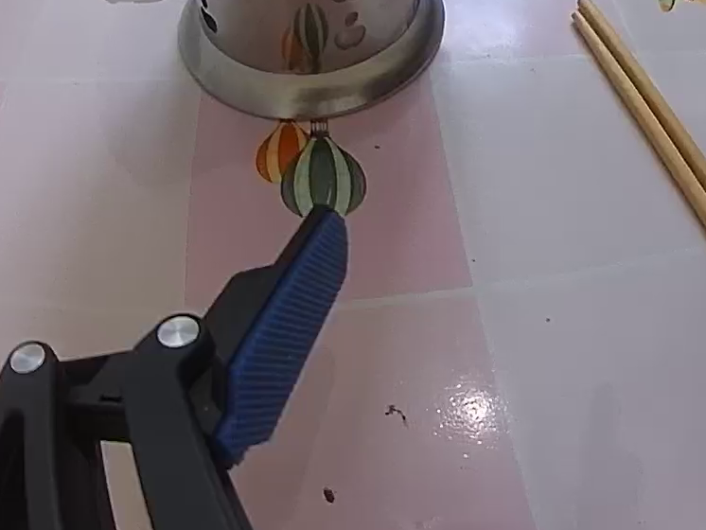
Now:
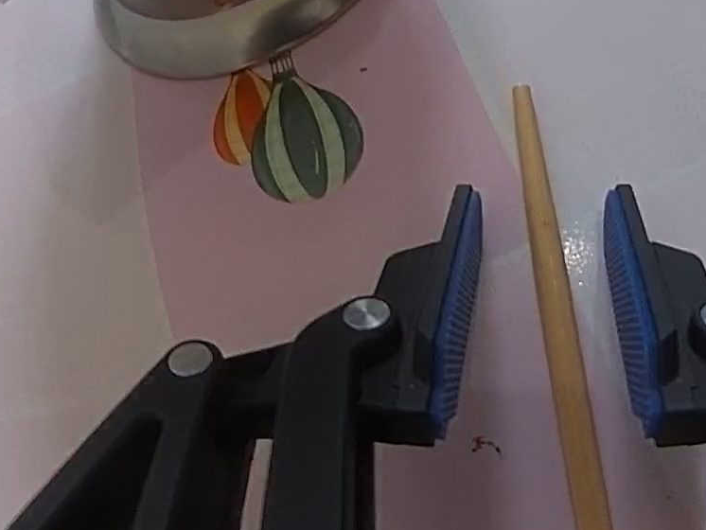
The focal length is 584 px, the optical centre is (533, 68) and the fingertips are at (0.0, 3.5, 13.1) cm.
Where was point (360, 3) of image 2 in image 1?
[383, 103]
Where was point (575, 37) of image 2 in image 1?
[525, 170]
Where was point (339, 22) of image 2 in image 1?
[365, 111]
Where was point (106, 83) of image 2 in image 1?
[178, 92]
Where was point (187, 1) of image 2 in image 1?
[263, 57]
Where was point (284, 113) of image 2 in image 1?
[313, 158]
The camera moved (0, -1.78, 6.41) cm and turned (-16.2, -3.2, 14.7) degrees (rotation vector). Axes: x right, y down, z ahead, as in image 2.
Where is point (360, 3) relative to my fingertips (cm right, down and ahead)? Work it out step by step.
Same point in image 1: (383, 103)
Lens distortion: small
With the camera's turn undone = (383, 103) rotated by (16.2, 3.2, -14.7) degrees = (408, -29)
Disparity in x = 408 - 360 = 48 px
Pixels from centre = 408 - 533 = -125 px
Depth = (focal length * move right - pixels from centre * move ahead) / disparity = (584 * 0 - (-125) * 6.41) / 48 = (0 - (-801.25)) / 48 = 801.25 / 48 = 16.7 cm
Right of the camera ~ -5.2 cm
Down from the camera ~ -1.9 cm
Offset = (right, down, depth) - fingertips = (-5.2, -1.9, 16.7) - (0.0, 3.5, 13.1) = (-5.2, -5.4, 3.6) cm
Between the fingers? no
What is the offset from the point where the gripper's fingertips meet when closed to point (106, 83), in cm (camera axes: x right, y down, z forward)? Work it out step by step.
Same point in image 1: (178, 92)
Lens distortion: too large to triangulate
Depth ~ 14.4 cm
Right of the camera ~ -13.1 cm
Down from the camera ~ 0.5 cm
Offset = (right, down, depth) - fingertips = (-13.1, 0.5, 14.4) - (0.0, 3.5, 13.1) = (-13.1, -3.0, 1.3) cm
Between the fingers? no
